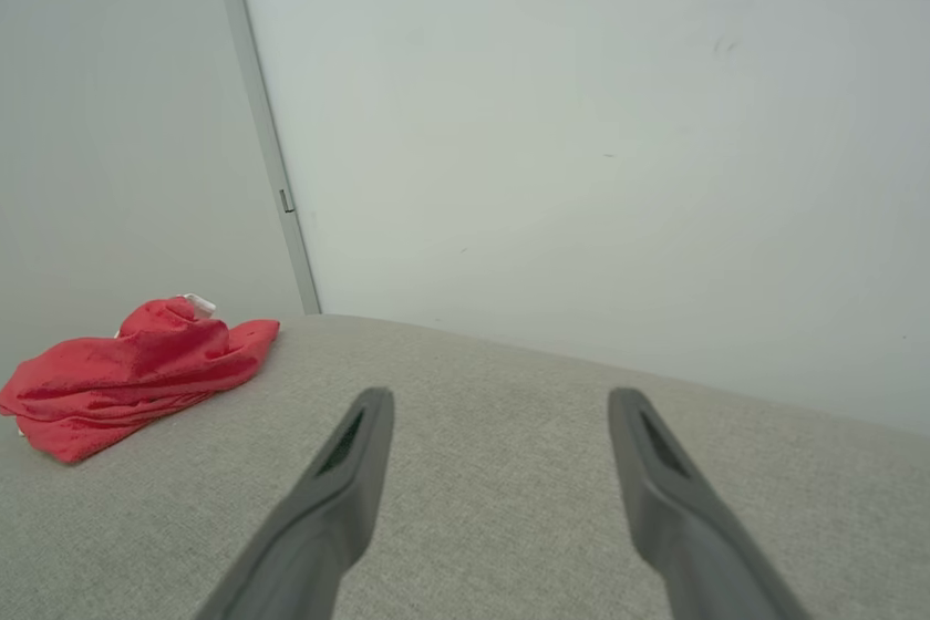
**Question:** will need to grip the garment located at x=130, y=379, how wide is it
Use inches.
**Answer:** approximately 2.9 in

